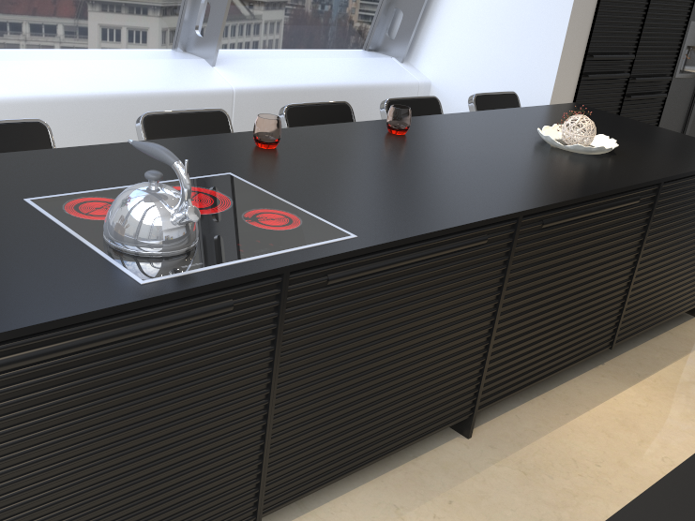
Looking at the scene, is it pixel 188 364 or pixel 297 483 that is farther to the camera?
pixel 297 483

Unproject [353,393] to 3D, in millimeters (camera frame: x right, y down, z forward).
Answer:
(16, 375, 2337)

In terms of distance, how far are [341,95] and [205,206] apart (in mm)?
3199

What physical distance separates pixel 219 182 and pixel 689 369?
234 cm

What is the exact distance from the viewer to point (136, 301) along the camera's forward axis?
1.68m

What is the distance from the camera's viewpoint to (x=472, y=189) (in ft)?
8.94

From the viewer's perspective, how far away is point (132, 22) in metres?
4.69

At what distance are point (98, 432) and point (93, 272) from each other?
0.34 meters

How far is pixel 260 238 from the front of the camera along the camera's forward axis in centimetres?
208

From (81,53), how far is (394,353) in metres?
2.98

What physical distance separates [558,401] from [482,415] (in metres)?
0.37

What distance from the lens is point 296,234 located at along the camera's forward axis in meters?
2.13

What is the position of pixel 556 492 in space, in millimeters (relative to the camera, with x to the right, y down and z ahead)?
(683, 758, 2688)

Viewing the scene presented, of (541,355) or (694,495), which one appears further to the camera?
(541,355)

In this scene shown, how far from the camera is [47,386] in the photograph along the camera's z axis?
1620mm

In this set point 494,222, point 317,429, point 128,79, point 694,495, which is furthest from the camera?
point 128,79

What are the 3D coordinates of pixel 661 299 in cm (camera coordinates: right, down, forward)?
(141, 17, 371)

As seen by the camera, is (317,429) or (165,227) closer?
(165,227)

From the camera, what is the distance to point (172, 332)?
1.78m

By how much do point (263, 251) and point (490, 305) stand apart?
0.95 m

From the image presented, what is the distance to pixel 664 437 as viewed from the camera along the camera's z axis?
309 cm

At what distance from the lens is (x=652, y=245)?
3.42 metres

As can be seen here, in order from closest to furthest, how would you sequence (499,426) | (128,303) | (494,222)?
1. (128,303)
2. (494,222)
3. (499,426)
